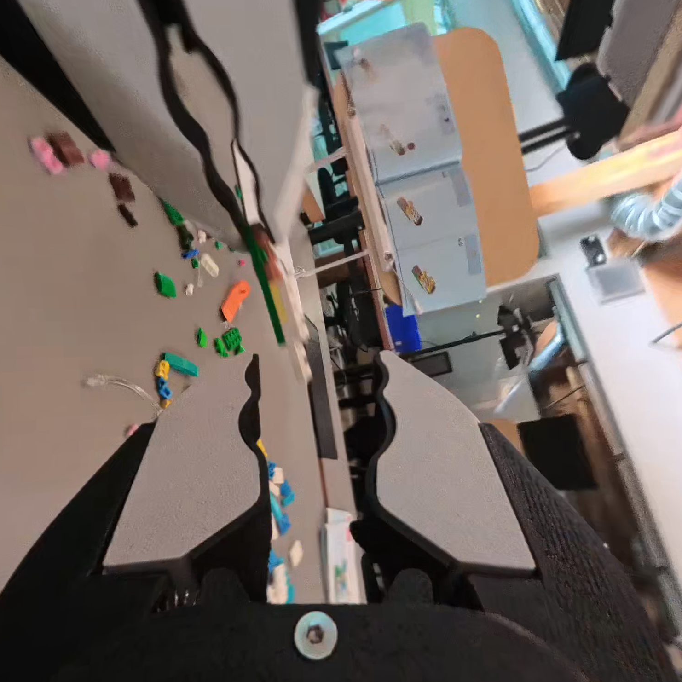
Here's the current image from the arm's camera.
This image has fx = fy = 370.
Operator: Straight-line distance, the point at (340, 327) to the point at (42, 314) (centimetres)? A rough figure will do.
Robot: 324 centimetres
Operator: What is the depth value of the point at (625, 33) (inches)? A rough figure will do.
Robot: 28 inches
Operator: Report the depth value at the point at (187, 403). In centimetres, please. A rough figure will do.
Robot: 9 centimetres
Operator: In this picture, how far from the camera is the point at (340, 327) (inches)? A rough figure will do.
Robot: 134 inches
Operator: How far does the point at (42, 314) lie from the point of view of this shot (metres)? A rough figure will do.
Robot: 0.18 metres
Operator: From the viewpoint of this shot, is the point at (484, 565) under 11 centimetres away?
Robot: yep
